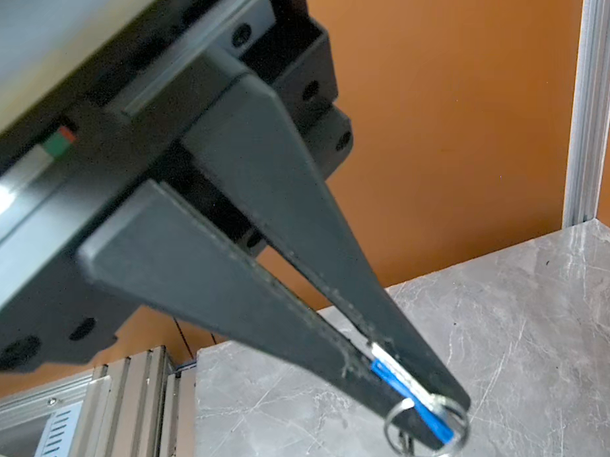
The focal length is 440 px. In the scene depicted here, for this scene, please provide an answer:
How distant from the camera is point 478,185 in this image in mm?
683

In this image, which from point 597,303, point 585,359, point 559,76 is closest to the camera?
point 585,359

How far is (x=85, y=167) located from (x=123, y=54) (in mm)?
24

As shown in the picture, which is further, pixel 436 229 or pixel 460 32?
pixel 436 229

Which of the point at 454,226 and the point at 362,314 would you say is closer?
the point at 362,314

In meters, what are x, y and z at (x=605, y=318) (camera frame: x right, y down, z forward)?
(0.409, 0.115, 0.529)

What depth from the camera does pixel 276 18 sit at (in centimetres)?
11.8

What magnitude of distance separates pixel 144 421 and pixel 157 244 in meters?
0.580

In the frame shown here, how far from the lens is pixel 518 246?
702 millimetres

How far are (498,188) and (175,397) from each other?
0.560 meters

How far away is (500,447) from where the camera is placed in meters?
0.431

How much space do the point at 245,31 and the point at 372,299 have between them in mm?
67

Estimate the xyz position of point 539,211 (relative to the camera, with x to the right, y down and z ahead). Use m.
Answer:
(0.418, -0.029, 0.723)

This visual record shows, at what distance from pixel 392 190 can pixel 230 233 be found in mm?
579

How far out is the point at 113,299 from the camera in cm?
11.6

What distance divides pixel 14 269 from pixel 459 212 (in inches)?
26.71

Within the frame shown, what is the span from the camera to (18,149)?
99 mm

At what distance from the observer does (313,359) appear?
91mm

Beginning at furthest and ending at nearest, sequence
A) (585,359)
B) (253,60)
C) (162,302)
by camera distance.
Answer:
(585,359) > (253,60) > (162,302)

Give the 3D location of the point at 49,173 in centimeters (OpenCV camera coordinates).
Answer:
(-4.5, -0.9, 9.5)

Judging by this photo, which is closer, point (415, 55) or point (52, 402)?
point (415, 55)

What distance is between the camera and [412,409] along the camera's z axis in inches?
3.51

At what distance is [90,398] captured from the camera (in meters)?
0.658
